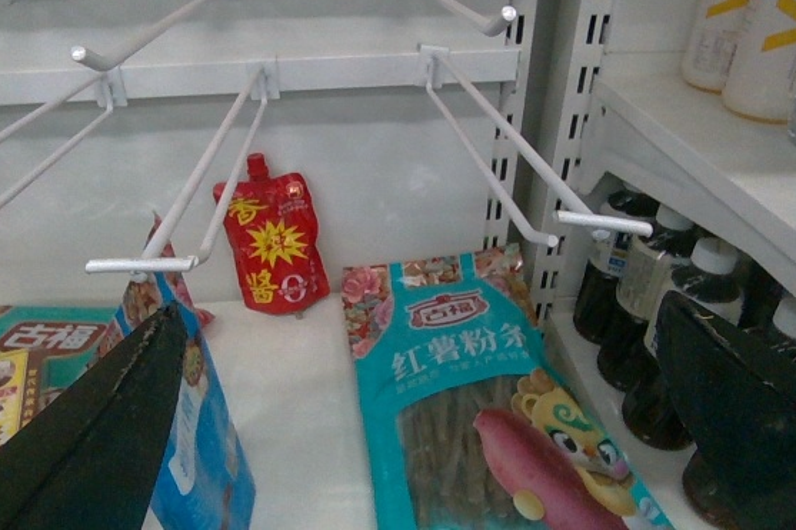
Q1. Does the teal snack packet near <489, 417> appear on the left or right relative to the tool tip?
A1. Right

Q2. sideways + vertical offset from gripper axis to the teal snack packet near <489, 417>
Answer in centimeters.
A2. 8.9 cm right, 29.2 cm down

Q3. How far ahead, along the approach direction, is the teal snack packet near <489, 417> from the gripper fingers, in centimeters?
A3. About 21.7 cm

